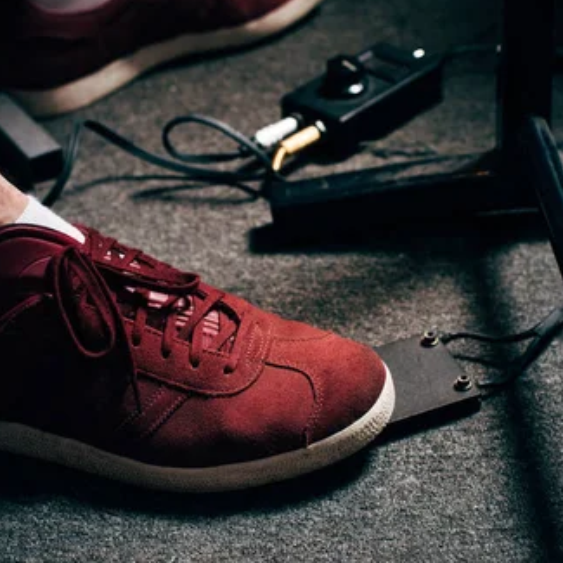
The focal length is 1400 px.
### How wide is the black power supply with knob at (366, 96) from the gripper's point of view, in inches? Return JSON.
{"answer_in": 2.3}

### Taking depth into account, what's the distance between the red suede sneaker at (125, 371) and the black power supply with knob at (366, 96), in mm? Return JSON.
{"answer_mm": 333}

